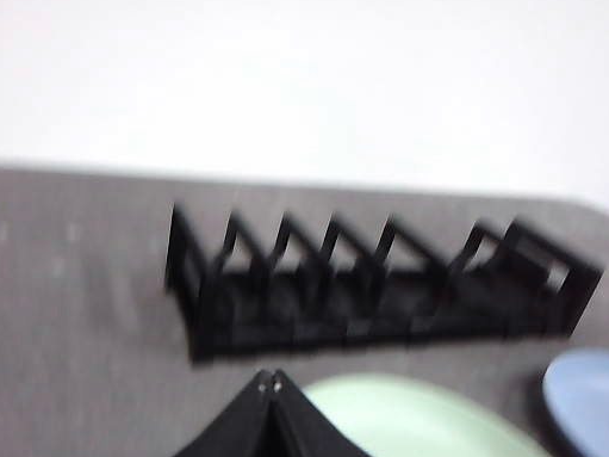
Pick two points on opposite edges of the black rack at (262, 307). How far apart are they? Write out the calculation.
Real size: about 41.3 cm
Edges: (166, 282), (589, 298)
Apparent size = sqrt((589 - 166)^2 + (298 - 282)^2) = 423 px
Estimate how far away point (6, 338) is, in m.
0.40
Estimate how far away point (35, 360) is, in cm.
38.2
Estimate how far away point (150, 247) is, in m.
0.57
